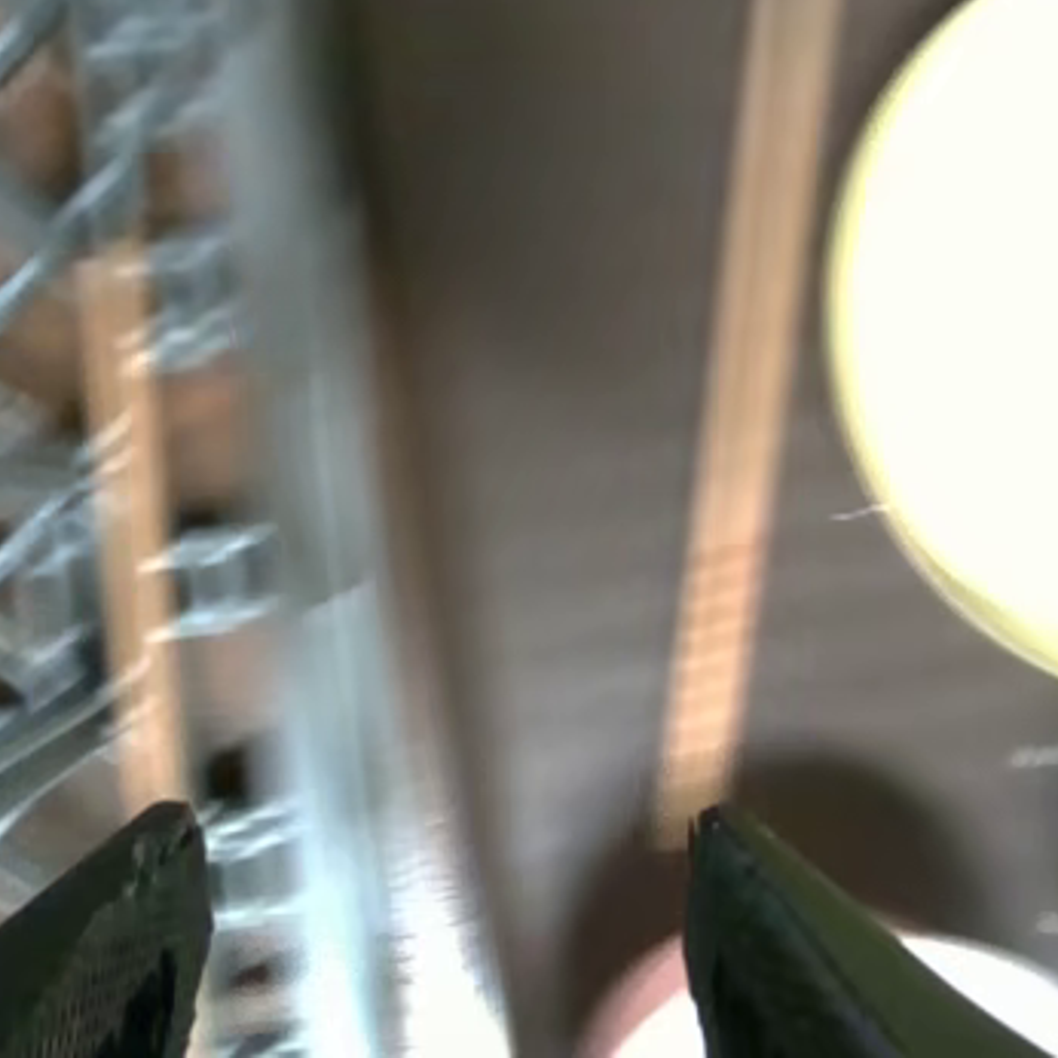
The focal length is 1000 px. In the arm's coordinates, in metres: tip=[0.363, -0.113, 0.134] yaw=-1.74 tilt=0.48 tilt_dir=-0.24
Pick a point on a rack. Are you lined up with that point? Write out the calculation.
Rack: pixel (126, 509)
Spot straight below the gripper: (405, 667)
Gap right in the image ≈ -0.062 m
Gap up in the image ≈ 0.035 m
Image right, in the arm's axes = (cos(yaw), sin(yaw)) = (cos(-1.74), sin(-1.74)) = (-0.168, -0.986)
Image up, in the arm's axes = (-sin(yaw), cos(yaw)) = (0.986, -0.168)
Move = gap right × image right + gap up × image up = -0.062 × (-0.168, -0.986) + 0.035 × (0.986, -0.168) = (0.045, 0.055) m
Target = tip + move = (0.363, -0.113) + (0.045, 0.055) = (0.408, -0.058) m
Length of the move = √(0.045² + 0.055²) = 0.071 m
Lined up (within 0.02 m)? 0.071 ≥ 0.02, so no
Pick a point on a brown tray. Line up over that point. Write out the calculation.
Brown tray: pixel (548, 386)
Spot straight below the gripper: (405, 667)
Gap right in the image ≈ 0.032 m
Gap up in the image ≈ 0.065 m
Image right, in the arm's axes = (cos(yaw), sin(yaw)) = (cos(-1.74), sin(-1.74)) = (-0.168, -0.986)
Image up, in the arm's axes = (-sin(yaw), cos(yaw)) = (0.986, -0.168)
Move = gap right × image right + gap up × image up = 0.032 × (-0.168, -0.986) + 0.065 × (0.986, -0.168) = (0.059, -0.042) m
Target = tip + move = (0.363, -0.113) + (0.059, -0.042) = (0.422, -0.155) m
Length of the move = √(0.059² + (-0.042)²) = 0.072 m
Lined up before moving (within 0.02 m)? 0.072 ≥ 0.02, so no
